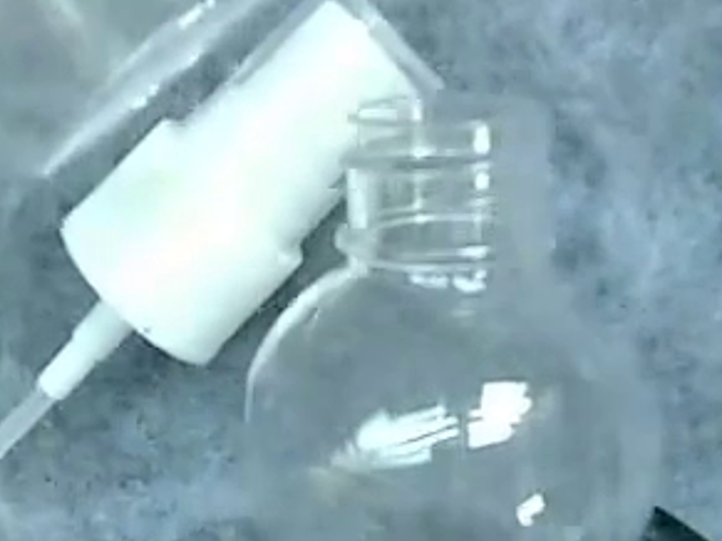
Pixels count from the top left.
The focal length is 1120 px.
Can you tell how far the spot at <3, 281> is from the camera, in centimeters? 13.5 cm
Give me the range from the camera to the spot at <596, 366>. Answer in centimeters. 12.9 cm
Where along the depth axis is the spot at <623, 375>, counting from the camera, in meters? 0.134 m
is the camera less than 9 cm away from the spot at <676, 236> no
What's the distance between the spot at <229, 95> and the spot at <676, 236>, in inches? 2.1 in
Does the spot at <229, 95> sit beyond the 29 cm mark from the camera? no
